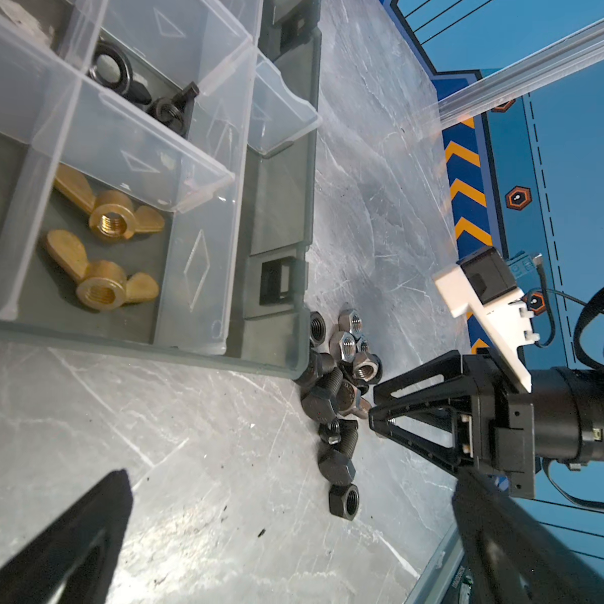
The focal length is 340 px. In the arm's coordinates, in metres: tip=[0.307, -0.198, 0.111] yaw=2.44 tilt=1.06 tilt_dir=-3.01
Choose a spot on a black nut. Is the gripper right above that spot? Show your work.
Black nut: pixel (345, 496)
Going straight down, the gripper lands at: (126, 450)
Offset right in the image ≈ 0.163 m
Offset up in the image ≈ -0.051 m
Image right, in the arm's axes = (cos(yaw), sin(yaw)) = (cos(2.44), sin(2.44)) = (-0.764, 0.645)
Image up, in the arm's axes = (-sin(yaw), cos(yaw)) = (-0.645, -0.764)
Move = offset right * image right + offset up * image up = 0.163 * (-0.764, 0.645) + (-0.051) * (-0.645, -0.764) = (-0.092, 0.144) m
New position = tip + move = (0.307, -0.198) + (-0.092, 0.144) = (0.215, -0.054) m
Distance to move = sqrt((-0.092)^2 + 0.144^2) = 0.171 m
Lined up (within 0.02 m)? 0.171 >= 0.02, so no
